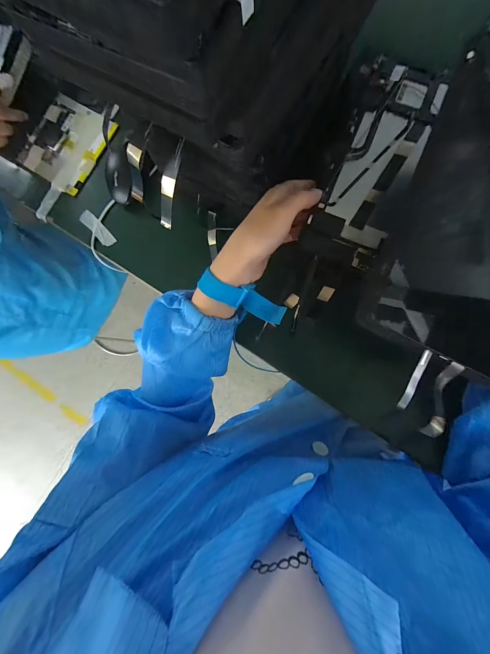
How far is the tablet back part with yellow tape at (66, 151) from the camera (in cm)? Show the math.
Endpoints: (102, 113), (53, 187)
True size ≈ 14.0 cm
Size in pixels = √((102 − 53)² + (187 − 113)²) = 89 px
Focal length ≈ 270 px
Depth = focal length × true size / size in pixels = 270 × 14.0 / 89 = 42.5 cm
